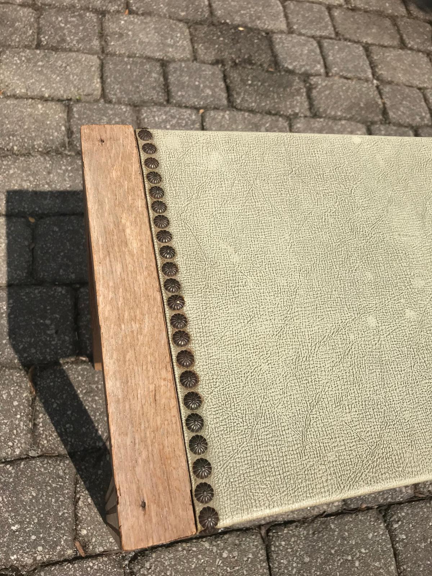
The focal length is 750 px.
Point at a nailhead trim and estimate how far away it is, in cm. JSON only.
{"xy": [180, 335], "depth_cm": 49.5}
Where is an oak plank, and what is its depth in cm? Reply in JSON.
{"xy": [133, 347], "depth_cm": 48.8}
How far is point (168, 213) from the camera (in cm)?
53.3
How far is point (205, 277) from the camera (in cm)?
51.5
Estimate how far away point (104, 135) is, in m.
0.549
